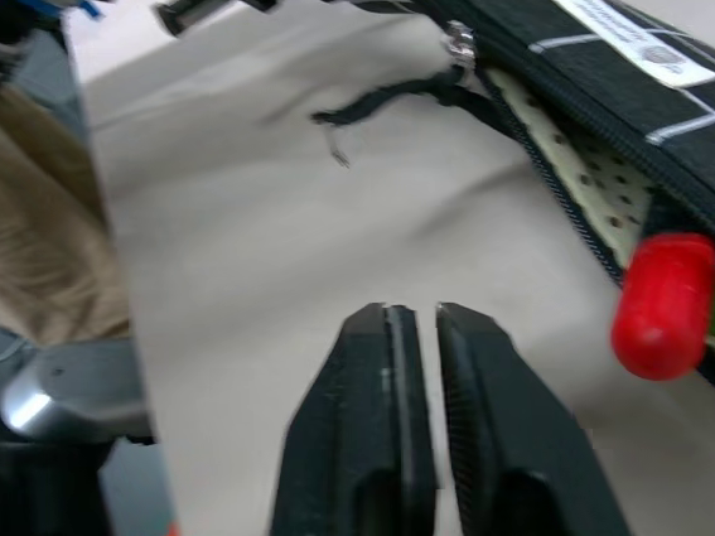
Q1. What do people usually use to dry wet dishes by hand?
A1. A tea towel

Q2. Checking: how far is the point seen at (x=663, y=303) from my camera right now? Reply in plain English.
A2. In camera coordinates, the point seen at (x=663, y=303) has a depth of 98 mm.

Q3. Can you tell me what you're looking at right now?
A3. My dark gripper fingers are over a pale tabletop, with a partly unzipped dark fabric pouch and a rounded red object at the right, and a blurry person in tan trousers to the left.

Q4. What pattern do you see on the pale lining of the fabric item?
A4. The pale lining has small dark dots on it.

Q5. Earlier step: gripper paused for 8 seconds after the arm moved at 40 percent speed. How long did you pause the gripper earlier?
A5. 8 seconds

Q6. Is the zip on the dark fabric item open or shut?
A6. Partly open

